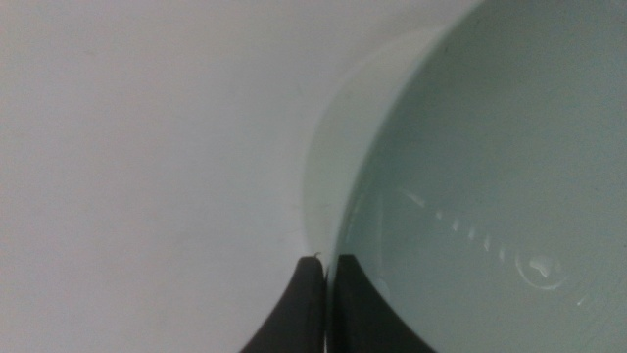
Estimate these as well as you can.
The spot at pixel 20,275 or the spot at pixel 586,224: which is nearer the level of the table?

spot at pixel 20,275

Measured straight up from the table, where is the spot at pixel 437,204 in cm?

11.5

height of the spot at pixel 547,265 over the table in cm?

11.2

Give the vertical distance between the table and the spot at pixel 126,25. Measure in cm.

0.0

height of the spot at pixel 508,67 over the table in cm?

12.3

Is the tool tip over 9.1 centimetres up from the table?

Yep

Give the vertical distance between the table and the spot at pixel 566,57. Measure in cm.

12.4

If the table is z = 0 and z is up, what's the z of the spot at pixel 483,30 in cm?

12.4

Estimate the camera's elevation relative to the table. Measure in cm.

24.1

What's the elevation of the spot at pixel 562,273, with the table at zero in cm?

11.1

